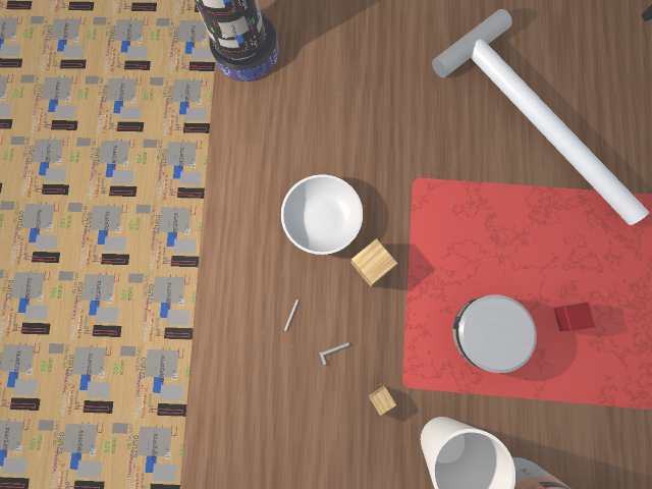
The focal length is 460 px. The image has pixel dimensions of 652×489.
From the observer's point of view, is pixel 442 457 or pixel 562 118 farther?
pixel 562 118

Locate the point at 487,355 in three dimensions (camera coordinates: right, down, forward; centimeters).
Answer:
(17.6, 12.0, 49.6)

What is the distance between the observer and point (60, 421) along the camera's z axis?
1325 millimetres

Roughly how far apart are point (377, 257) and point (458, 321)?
0.116 metres

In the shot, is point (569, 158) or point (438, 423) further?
point (569, 158)

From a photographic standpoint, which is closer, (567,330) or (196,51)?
(567,330)

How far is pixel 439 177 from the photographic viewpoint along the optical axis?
1.868 feet

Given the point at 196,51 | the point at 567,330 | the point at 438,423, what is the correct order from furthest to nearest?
1. the point at 196,51
2. the point at 567,330
3. the point at 438,423

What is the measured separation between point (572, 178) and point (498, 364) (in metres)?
0.252

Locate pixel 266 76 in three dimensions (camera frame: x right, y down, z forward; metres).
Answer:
(-0.078, -0.220, 0.599)

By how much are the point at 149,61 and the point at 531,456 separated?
1.550 metres

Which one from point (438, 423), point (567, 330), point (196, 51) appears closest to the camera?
point (438, 423)

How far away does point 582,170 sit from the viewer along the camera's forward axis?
0.550m

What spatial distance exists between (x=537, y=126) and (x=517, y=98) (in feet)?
0.142

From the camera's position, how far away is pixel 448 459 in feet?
1.667

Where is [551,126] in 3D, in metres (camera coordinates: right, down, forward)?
(0.273, -0.142, 0.552)

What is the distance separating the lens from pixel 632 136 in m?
0.573

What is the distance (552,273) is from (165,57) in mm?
1426

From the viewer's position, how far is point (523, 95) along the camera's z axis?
1.836 feet

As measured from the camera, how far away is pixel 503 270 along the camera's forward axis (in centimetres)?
54.7

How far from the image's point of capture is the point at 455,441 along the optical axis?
1.677 ft

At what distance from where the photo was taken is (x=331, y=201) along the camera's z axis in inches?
22.17

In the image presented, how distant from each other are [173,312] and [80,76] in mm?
851
